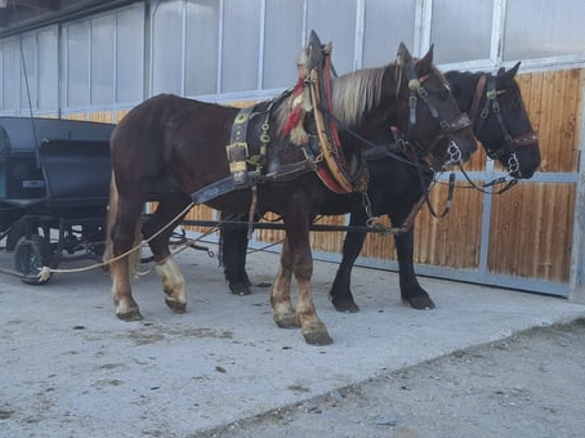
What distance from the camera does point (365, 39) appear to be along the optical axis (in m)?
8.24

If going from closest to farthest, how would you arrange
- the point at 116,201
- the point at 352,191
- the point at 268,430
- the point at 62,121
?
the point at 268,430
the point at 352,191
the point at 116,201
the point at 62,121

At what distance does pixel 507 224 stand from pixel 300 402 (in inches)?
168

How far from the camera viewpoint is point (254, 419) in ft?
9.85

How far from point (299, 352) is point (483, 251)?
3516mm

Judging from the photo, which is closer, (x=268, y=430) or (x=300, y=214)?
(x=268, y=430)

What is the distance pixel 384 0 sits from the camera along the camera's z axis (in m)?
8.05

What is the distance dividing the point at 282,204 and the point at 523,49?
12.2 ft

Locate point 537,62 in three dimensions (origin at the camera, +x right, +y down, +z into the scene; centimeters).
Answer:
(252, -160, 654)

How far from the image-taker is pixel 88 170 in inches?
249

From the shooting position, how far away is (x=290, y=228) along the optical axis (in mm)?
4506

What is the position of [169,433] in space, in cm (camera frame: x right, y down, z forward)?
(-54, 94, 277)

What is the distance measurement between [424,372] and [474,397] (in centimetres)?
43

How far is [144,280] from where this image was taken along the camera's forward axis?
7.14m

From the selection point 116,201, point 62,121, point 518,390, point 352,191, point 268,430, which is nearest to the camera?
point 268,430

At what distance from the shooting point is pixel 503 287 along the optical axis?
22.3ft

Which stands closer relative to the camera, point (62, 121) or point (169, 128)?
point (169, 128)

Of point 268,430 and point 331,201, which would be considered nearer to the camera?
point 268,430

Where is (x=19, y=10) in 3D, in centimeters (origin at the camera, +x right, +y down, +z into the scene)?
(-575, -438, 1395)

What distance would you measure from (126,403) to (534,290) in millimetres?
4747

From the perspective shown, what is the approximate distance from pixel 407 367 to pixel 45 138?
4565 millimetres

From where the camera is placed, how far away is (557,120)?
20.9 feet

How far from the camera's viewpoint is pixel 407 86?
4302 mm
